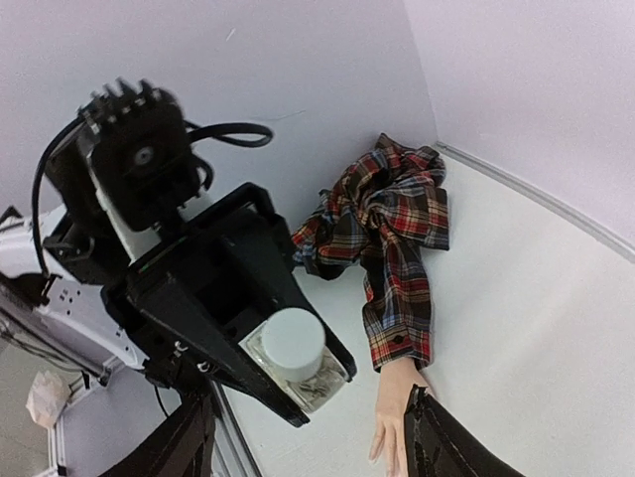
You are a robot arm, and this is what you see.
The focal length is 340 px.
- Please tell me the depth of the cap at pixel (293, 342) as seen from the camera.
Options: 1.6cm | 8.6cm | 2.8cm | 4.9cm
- 8.6cm
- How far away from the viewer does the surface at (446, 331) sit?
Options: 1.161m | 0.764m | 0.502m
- 0.502m
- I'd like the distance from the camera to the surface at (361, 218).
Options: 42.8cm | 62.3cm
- 62.3cm
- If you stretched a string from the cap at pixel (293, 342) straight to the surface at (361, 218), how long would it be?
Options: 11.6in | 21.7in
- 21.7in
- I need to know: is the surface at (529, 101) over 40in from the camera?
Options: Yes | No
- No
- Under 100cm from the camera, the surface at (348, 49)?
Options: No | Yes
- Yes
